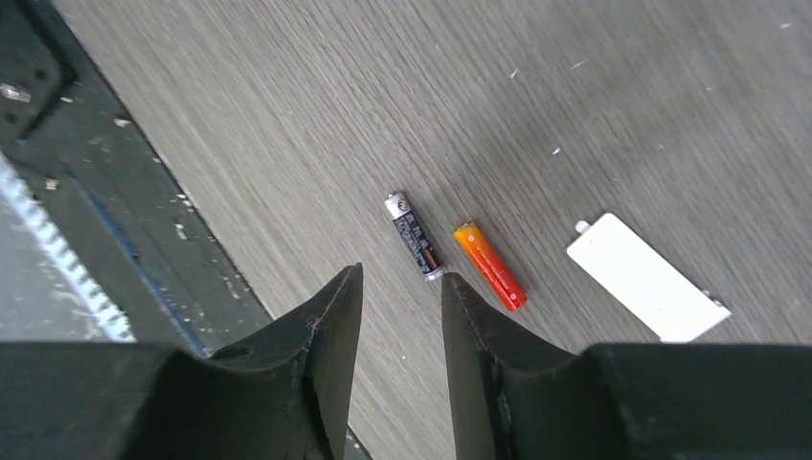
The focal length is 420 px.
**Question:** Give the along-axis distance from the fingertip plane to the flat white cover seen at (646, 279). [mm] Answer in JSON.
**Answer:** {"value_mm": 8}

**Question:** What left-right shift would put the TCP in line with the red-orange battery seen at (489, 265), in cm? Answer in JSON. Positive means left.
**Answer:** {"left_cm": -3.8}

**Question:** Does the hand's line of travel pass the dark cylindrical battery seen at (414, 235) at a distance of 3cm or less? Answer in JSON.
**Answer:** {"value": true}

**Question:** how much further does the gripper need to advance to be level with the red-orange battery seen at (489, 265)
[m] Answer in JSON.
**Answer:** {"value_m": 0.019}

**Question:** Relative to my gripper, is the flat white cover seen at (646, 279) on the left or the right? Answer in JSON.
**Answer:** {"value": "right"}

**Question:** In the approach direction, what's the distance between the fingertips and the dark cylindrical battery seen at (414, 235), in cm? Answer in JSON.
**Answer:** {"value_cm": 3.4}

